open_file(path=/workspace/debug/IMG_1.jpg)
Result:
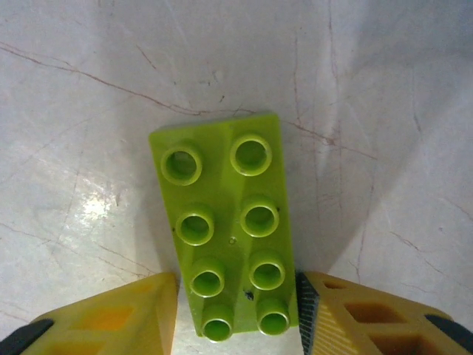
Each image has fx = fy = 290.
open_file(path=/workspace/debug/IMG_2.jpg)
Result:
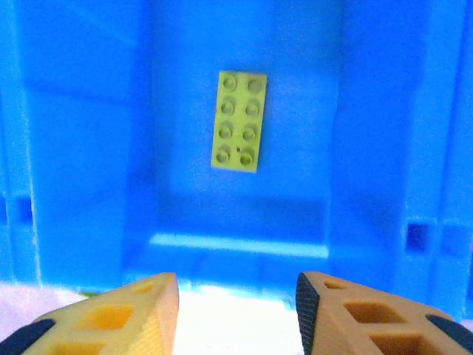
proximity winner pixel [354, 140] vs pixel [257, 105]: pixel [354, 140]
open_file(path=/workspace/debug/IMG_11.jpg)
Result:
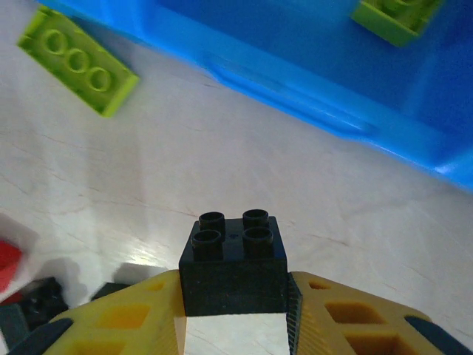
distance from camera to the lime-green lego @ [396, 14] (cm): 14
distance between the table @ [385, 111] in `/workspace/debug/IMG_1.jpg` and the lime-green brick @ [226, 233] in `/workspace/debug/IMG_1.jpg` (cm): 5
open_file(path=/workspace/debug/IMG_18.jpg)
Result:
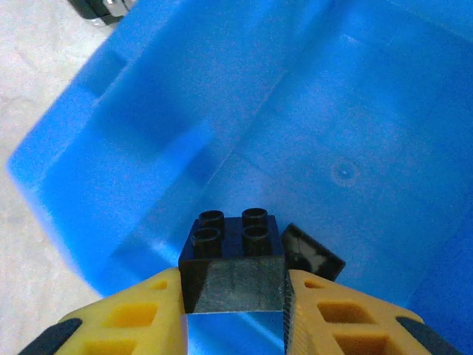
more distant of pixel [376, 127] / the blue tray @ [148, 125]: pixel [376, 127]
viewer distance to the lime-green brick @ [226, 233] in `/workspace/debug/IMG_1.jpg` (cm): 8
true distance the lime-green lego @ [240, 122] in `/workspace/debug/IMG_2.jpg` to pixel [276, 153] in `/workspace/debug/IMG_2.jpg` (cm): 3
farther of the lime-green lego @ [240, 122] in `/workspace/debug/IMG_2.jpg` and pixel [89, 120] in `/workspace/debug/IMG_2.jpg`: lime-green lego @ [240, 122] in `/workspace/debug/IMG_2.jpg`
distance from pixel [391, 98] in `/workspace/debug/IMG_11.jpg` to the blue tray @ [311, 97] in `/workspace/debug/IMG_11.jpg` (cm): 7
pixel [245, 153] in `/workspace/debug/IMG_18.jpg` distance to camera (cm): 17
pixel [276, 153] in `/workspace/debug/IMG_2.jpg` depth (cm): 20
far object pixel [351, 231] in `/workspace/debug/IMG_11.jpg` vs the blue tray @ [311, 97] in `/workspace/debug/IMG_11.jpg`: pixel [351, 231] in `/workspace/debug/IMG_11.jpg`
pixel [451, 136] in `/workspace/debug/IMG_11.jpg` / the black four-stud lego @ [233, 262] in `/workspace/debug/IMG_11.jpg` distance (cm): 10
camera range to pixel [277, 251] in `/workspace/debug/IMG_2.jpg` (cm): 21
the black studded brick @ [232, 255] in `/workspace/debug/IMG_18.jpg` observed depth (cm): 9
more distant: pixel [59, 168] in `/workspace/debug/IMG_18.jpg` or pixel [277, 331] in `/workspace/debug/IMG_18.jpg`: pixel [277, 331] in `/workspace/debug/IMG_18.jpg`
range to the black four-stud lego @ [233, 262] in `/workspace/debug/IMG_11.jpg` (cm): 8
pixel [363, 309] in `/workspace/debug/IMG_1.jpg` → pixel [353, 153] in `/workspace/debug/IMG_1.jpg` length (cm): 4
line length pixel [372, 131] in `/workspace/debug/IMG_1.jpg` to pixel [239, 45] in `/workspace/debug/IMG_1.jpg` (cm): 4
